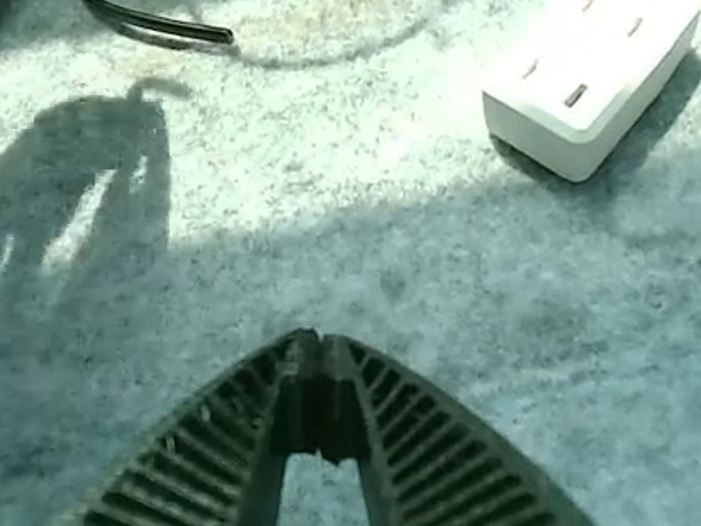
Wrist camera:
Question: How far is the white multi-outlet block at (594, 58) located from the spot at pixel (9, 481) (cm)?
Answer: 15.9 centimeters.

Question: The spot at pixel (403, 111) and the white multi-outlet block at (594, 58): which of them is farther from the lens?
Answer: The spot at pixel (403, 111).

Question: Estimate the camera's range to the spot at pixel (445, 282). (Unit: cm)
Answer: 17.0 centimeters.

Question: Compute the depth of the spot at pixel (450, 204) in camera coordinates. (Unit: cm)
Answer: 17.8 centimeters.

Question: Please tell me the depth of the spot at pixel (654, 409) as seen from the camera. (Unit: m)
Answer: 0.147 meters.

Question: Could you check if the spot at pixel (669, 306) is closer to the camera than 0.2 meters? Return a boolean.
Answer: True

